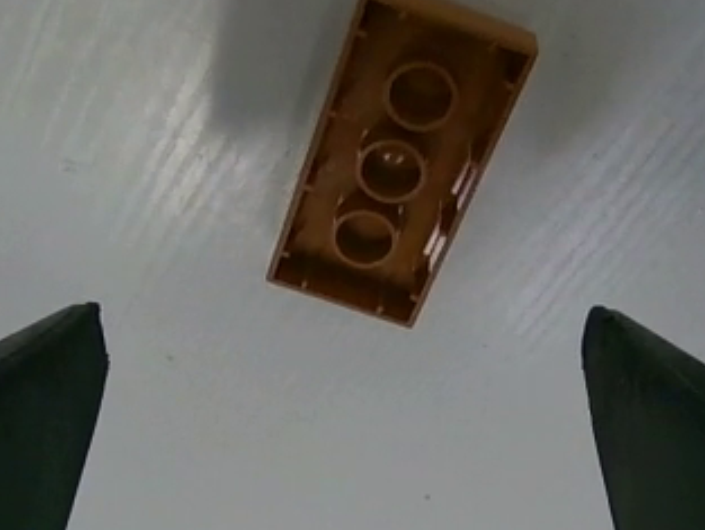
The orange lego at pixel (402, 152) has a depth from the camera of 6.5 inches.
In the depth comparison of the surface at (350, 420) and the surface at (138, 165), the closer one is the surface at (138, 165).
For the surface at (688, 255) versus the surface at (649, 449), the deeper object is the surface at (688, 255).
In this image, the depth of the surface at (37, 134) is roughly 7.2 inches.
